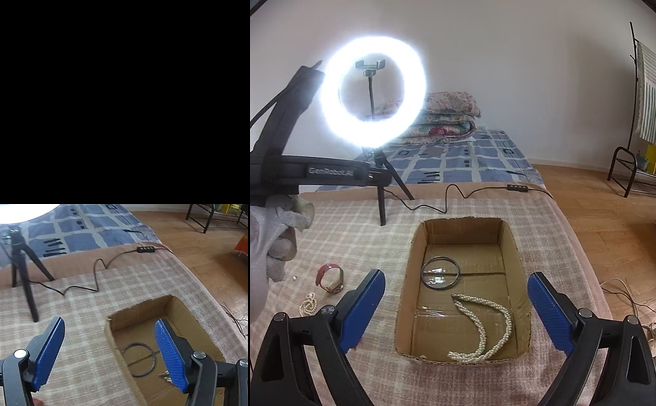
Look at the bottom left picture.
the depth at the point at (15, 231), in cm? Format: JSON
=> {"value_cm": 24.3}
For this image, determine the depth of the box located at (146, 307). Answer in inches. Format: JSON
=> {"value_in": 13.9}
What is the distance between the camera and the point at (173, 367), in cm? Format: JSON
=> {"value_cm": 8.5}
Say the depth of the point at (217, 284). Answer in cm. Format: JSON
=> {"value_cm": 106.5}
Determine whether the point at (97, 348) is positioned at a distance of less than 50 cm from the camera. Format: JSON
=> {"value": true}
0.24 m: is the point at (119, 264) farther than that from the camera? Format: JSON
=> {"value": true}
